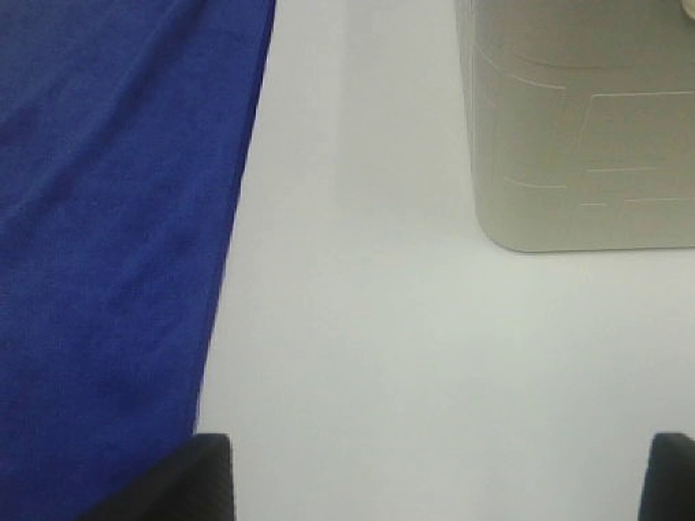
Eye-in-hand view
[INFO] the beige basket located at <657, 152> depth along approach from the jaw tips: 9.6in
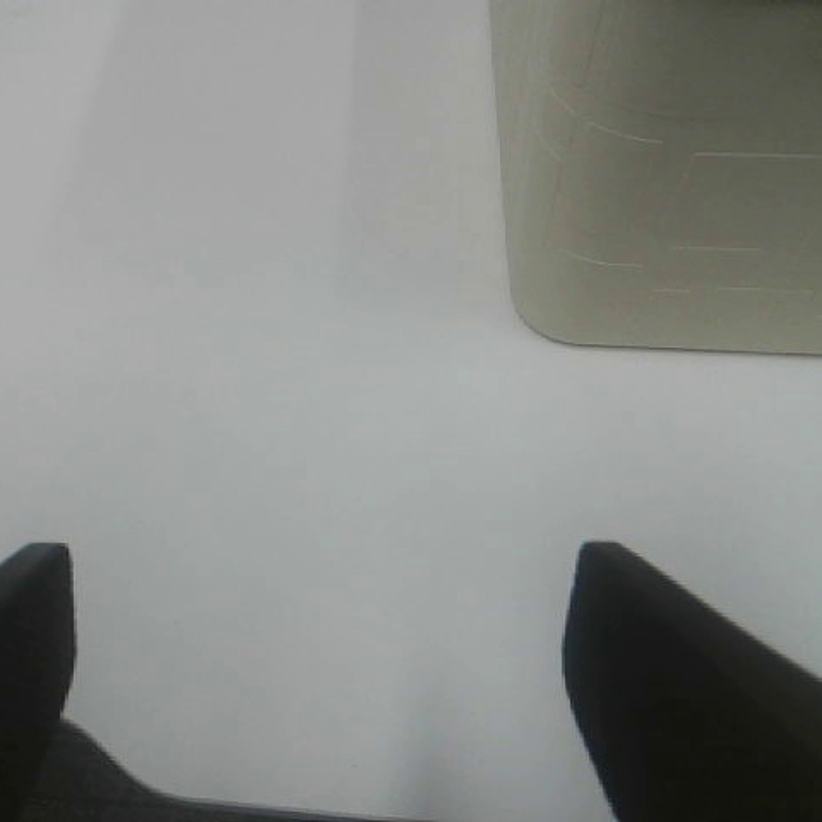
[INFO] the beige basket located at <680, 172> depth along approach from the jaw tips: 8.5in
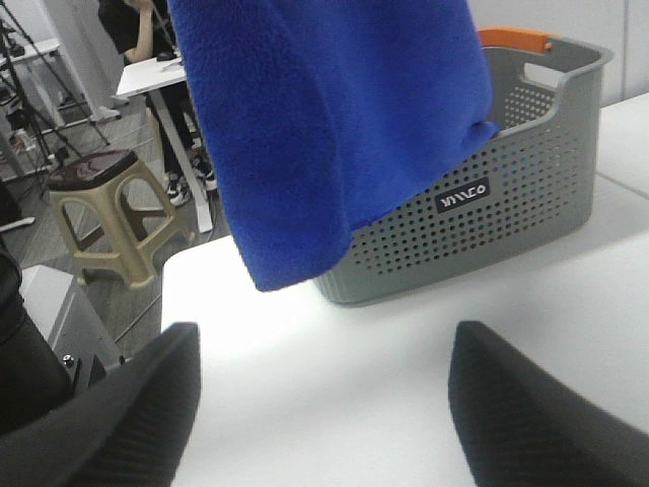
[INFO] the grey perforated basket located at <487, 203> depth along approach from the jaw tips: 14.6in
